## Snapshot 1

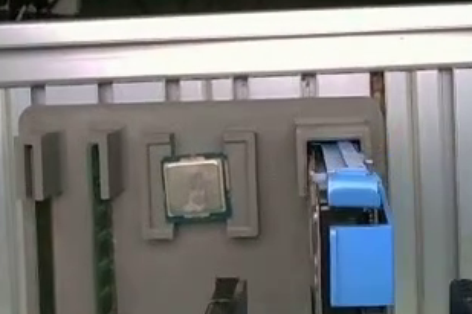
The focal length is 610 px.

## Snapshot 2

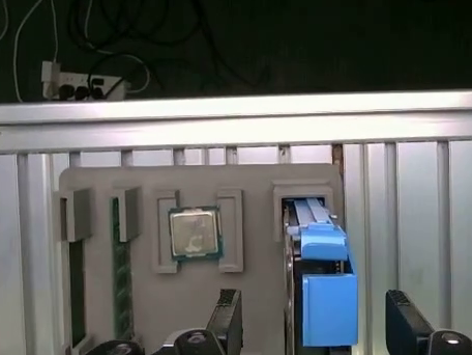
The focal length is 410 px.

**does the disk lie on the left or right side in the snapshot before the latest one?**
right

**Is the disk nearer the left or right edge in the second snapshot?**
right

